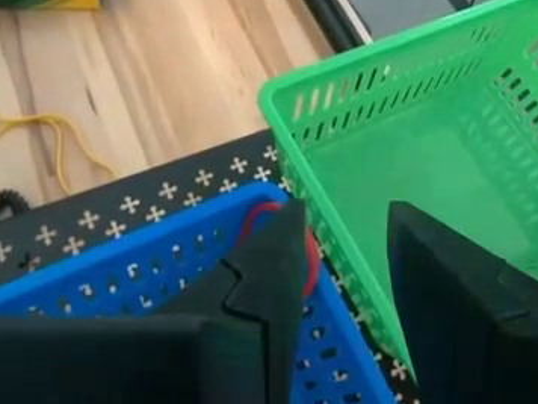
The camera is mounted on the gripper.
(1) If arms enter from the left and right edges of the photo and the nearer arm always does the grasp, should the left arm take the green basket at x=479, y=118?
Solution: No.
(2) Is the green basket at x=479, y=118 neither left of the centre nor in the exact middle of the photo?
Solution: Yes.
